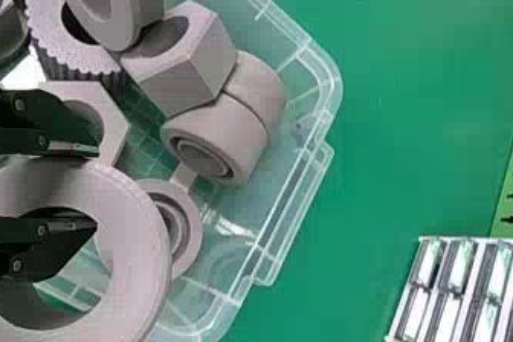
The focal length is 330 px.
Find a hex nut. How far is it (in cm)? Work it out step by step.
Pixel: (180, 60)
Edge pixels: (145, 93), (223, 27)
Size in the image = √((223 - 145)² + (93 - 27)²) = 102 px
Real size ≈ 8.5 cm
Distance = focal length × real size / size in the image = 330 × 8.5 / 102 = 27.5 cm
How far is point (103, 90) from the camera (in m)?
0.299
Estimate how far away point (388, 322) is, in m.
0.470
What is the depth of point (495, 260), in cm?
39.5
